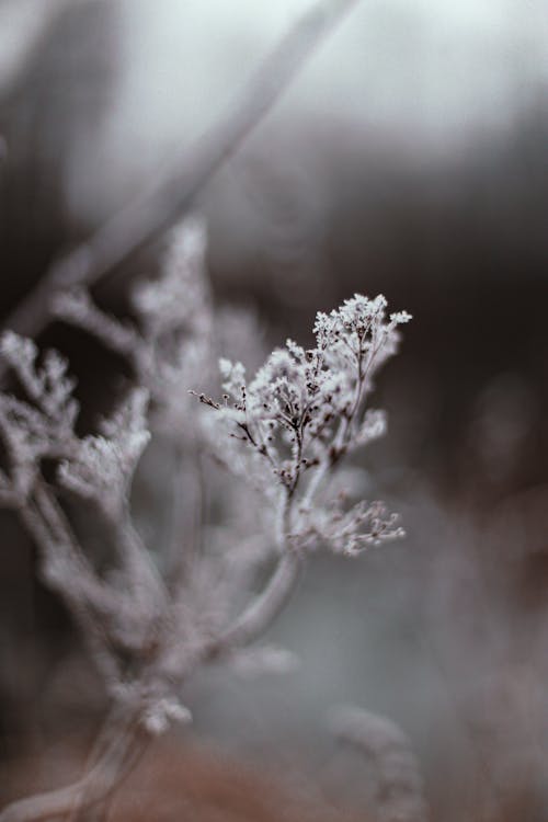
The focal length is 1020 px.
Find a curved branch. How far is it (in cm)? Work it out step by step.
Position in the image: (261, 607)
Edge pixels: (217, 655), (298, 555)
Apparent span = √((298 - 217)² + (655 - 555)²) = 129 px
Physical span ≈ 2.5 cm
Distance from the camera = focal length × physical span / apparent span = 1020 × 2.5 / 129 = 19.8 cm
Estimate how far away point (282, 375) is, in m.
0.16
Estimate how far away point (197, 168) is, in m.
0.25
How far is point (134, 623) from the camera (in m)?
0.22
